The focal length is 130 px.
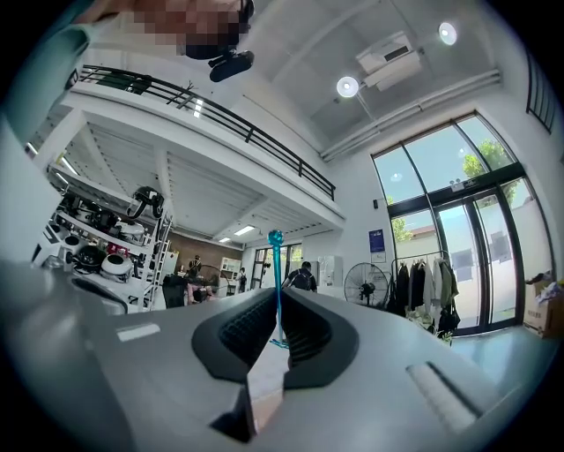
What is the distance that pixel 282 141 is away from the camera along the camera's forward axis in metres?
2.886

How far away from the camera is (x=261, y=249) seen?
5.770 m

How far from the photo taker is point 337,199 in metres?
3.429

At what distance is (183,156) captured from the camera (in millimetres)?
1327

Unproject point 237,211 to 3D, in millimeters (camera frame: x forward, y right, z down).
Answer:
(3317, -1202, -322)

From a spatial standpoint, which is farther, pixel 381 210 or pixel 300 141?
pixel 300 141

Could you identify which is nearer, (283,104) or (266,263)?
(283,104)

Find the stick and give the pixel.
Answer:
[277,283]

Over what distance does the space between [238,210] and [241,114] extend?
2255 millimetres

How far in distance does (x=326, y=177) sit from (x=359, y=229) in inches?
75.48

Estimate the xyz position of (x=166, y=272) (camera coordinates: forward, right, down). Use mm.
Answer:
(4111, -4734, 1950)

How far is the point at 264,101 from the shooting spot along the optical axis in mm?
2632

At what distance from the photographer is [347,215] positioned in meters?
3.066

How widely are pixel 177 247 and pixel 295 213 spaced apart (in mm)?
5122

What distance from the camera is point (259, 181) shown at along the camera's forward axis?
1770mm

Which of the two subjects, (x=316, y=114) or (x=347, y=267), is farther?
(x=316, y=114)

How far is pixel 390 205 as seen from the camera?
245.0 centimetres

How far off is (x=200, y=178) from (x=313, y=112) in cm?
355.8
